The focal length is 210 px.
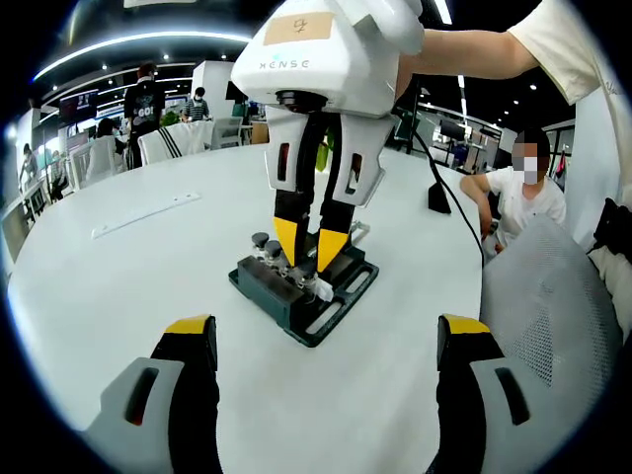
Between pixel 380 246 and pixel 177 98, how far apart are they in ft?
21.167

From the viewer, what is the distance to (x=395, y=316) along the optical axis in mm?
220

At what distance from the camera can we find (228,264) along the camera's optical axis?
26.5 cm

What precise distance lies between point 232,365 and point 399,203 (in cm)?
53.5

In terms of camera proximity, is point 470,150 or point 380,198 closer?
point 380,198

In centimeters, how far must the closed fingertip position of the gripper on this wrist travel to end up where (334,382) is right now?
8.4

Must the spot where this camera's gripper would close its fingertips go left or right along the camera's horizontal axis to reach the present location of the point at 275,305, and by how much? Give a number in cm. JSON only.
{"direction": "left", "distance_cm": 5.1}

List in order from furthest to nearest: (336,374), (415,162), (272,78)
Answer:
1. (415,162)
2. (336,374)
3. (272,78)

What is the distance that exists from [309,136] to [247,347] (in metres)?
0.192

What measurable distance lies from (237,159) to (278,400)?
87.4 centimetres

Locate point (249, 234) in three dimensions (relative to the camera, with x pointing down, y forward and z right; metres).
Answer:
(0.011, 0.336, -0.126)

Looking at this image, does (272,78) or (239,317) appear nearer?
(272,78)

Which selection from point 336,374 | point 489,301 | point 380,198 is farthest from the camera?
point 380,198

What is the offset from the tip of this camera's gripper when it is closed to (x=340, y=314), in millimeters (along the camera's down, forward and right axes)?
(35, 96, 14)

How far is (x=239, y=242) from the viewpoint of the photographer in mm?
312

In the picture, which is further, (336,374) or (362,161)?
(336,374)

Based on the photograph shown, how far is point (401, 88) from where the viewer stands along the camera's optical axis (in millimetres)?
108

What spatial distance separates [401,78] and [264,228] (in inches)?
12.37

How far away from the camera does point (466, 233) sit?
44.6 cm

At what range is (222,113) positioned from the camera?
3.833 m

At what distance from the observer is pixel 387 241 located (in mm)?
369

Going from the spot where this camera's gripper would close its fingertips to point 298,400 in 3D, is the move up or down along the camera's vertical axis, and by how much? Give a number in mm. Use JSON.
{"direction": "down", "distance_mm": 84}

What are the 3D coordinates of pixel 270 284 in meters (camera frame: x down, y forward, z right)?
(0.055, 0.191, -0.052)

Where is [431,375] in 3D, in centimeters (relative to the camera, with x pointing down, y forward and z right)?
(14.7, 14.8, 10.7)

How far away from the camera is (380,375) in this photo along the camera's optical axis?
0.504 ft

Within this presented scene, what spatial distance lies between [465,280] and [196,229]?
0.477m

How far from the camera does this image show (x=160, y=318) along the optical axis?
0.534 feet
